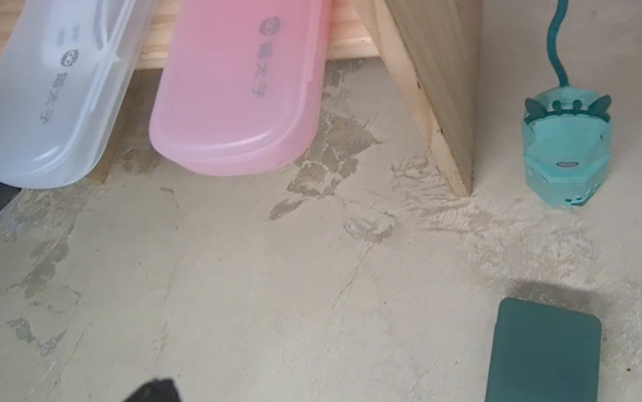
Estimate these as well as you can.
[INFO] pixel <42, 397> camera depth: 51.1 centimetres
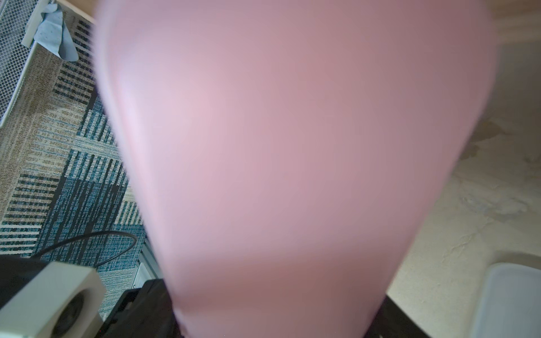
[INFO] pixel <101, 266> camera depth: 57.4 centimetres
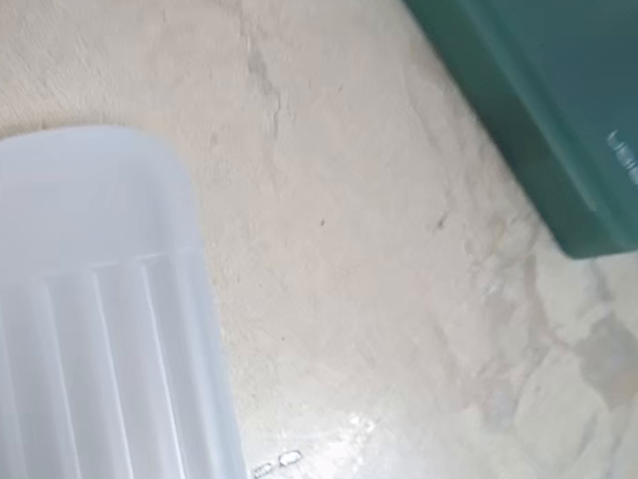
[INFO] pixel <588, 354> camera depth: 24.7 centimetres
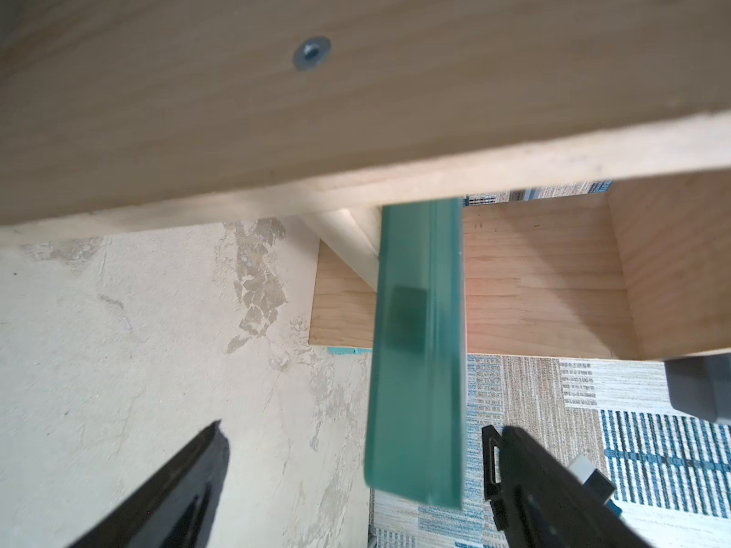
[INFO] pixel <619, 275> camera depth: 36.6 centimetres
